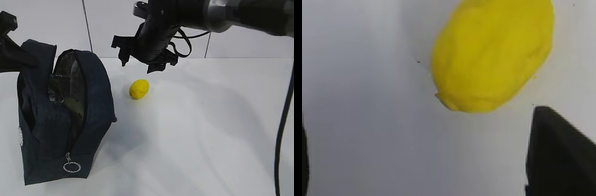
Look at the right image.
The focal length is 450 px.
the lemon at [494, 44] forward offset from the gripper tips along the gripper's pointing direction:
8 cm.
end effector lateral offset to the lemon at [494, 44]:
Right: 4 cm.
